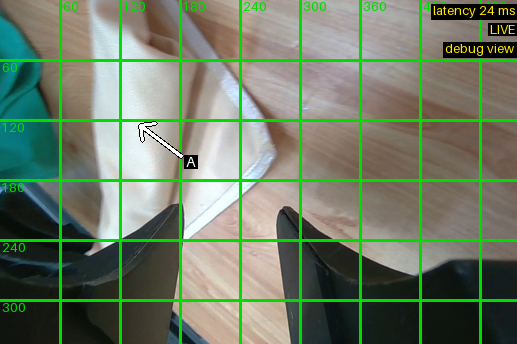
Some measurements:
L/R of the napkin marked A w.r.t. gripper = left
